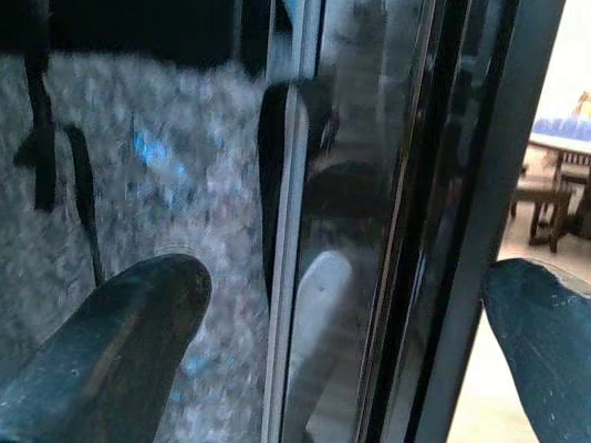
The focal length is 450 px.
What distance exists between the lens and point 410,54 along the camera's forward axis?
0.353ft

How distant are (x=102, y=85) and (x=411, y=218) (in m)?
0.090

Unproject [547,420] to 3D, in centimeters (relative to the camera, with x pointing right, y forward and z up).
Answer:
(4.2, 7.4, -3.3)

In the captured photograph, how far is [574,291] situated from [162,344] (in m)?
0.069

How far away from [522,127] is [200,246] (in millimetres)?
90

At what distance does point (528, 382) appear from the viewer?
79 mm

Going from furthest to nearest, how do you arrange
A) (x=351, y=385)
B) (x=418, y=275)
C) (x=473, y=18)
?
(x=351, y=385) → (x=418, y=275) → (x=473, y=18)

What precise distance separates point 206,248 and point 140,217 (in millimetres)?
23

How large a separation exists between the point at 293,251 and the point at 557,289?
71 millimetres

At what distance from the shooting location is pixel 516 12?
9.8 cm

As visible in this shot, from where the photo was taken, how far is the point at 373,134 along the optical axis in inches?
4.48

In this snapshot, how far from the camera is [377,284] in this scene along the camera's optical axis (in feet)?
0.432

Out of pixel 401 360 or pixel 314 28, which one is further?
pixel 401 360

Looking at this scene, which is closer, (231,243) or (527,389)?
(527,389)

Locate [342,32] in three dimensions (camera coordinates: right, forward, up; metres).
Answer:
(0.011, 0.107, 0.045)

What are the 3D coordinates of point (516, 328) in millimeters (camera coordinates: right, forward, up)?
(42, 84, -20)

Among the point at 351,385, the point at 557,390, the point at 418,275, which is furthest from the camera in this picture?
the point at 351,385

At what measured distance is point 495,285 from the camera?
9.8cm

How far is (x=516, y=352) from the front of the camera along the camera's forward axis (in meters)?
0.084

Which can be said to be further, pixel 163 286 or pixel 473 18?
pixel 473 18

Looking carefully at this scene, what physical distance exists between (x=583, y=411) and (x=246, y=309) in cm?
9.5

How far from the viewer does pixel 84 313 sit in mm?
69

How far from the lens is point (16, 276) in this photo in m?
0.158
